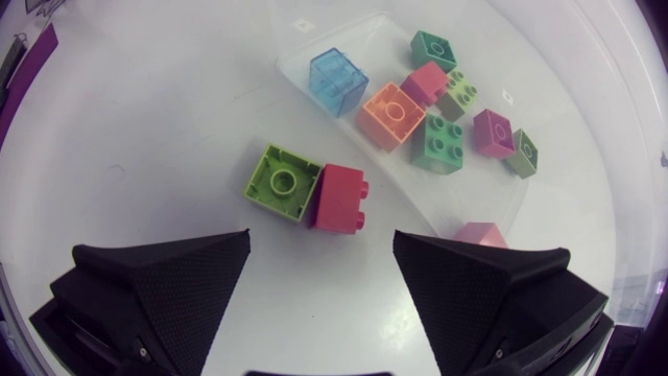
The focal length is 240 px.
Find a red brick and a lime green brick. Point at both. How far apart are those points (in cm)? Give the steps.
Red brick: pixel (338, 196), depth ~ 11.0 cm
Lime green brick: pixel (282, 183), depth ~ 12.4 cm
Gap across the image ~ 2.9 cm
Depth gap = 12.4 - 11.0 = 1.4 cm
Total distance = sqrt(gap across the image**2 + depth gap**2) = sqrt(2.9**2 + 1.4**2) = 3.2 cm
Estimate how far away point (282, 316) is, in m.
0.119
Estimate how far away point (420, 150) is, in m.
0.144
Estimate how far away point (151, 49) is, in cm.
15.0
